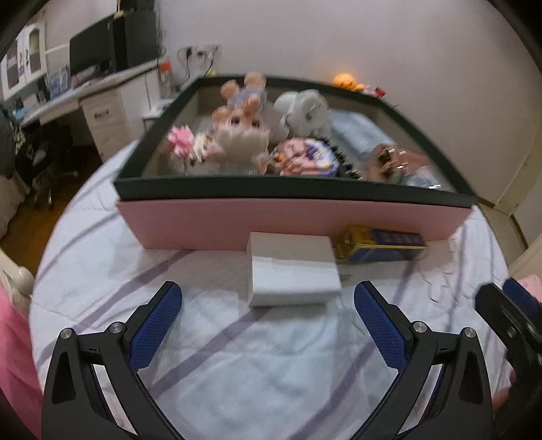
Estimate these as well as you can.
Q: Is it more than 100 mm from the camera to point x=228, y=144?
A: Yes
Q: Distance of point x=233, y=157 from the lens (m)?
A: Looks like 0.141 m.
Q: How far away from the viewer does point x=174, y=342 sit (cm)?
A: I'd say 9.1 cm.
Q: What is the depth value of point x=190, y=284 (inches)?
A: Roughly 4.5 in.
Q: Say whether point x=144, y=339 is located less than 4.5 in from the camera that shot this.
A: Yes
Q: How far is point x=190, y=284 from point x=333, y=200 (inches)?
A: 3.7 in
